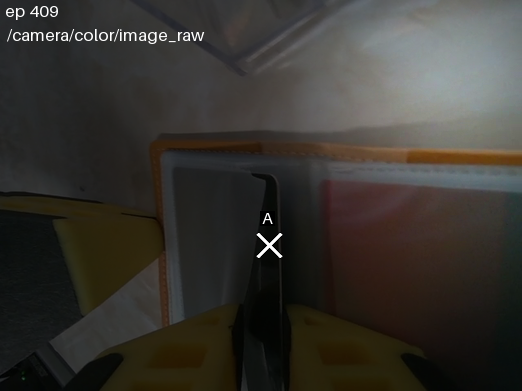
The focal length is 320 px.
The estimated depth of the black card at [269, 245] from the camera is 3.5 in.
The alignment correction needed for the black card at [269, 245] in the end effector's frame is 0.1 in to the right and 0.9 in up.
